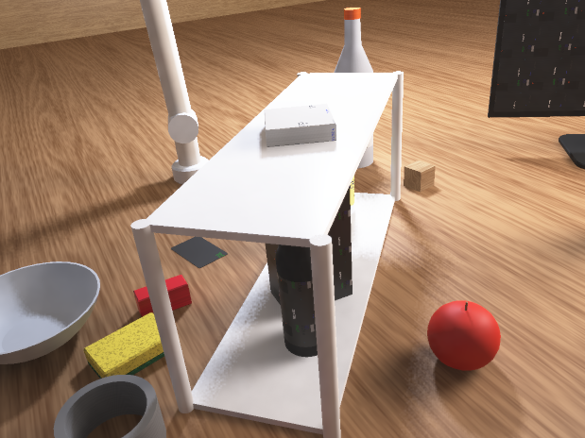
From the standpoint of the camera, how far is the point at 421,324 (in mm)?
633

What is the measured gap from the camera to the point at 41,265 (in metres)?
0.721

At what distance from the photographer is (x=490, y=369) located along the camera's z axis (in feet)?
1.845

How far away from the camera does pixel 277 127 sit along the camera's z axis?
568mm

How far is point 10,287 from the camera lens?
0.707 meters

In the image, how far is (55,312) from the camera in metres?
0.701

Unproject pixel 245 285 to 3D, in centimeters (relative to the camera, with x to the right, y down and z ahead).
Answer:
(-6.7, 9.4, 73.1)

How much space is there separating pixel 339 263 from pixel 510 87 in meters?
0.587

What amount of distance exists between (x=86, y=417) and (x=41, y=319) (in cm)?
22.5

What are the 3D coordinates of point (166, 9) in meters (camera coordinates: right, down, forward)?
(-0.222, -0.371, 0.912)

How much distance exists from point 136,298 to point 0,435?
20.7 centimetres

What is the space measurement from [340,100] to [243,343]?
1.141 ft

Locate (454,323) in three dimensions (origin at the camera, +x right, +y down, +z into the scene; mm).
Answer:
(167, 108, 536)

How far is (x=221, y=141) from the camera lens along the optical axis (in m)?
1.260

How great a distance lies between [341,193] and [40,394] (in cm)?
41.1

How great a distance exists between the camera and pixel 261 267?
0.767 metres

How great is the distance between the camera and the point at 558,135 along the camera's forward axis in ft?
3.698

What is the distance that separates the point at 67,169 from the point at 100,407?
78.0 cm
